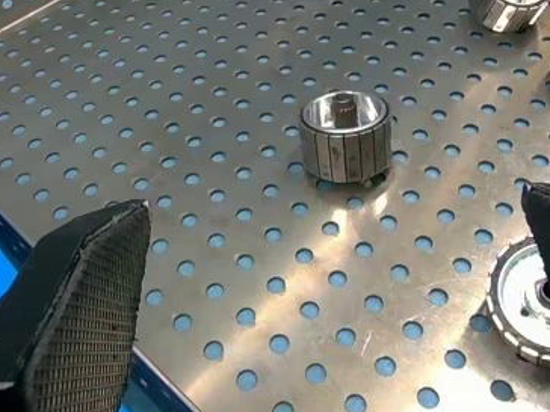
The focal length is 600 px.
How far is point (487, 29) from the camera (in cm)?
31.3
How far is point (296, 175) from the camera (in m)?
0.248
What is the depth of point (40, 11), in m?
0.363
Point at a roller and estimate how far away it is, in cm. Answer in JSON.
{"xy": [343, 135], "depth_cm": 22.5}
